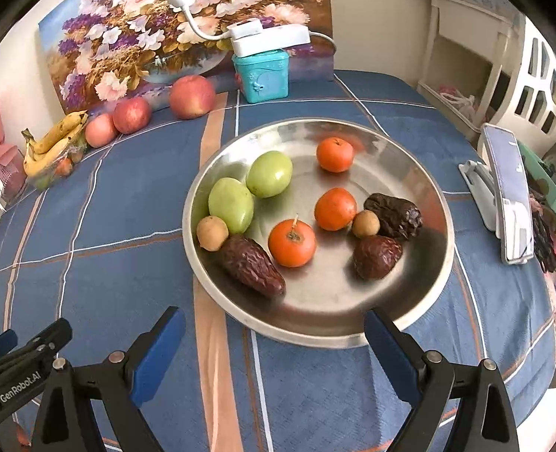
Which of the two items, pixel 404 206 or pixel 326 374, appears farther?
pixel 404 206

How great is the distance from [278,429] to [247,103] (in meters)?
0.421

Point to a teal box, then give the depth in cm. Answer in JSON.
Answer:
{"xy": [261, 76], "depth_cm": 29.8}

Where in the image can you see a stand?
[506, 187]

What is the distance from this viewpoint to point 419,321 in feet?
0.478

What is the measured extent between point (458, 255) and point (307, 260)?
15.6cm

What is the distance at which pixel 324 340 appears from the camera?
4.68 inches

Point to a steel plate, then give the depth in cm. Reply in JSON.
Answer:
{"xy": [416, 298], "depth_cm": 13.3}

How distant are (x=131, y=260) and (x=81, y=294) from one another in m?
0.083

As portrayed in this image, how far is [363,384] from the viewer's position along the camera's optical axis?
0.125 meters

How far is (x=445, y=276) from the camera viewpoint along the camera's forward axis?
0.432 ft

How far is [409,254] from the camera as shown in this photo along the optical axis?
0.174m

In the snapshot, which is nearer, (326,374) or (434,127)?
(326,374)

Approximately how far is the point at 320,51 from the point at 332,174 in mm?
297

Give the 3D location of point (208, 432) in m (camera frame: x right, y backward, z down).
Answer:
(-0.051, -0.109, 0.149)

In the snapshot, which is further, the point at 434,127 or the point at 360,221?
the point at 434,127

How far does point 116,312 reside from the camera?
16.4 cm

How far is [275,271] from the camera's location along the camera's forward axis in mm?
164

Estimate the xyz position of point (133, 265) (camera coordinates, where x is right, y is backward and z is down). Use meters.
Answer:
(-0.143, -0.191, 0.036)

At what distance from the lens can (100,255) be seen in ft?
0.654
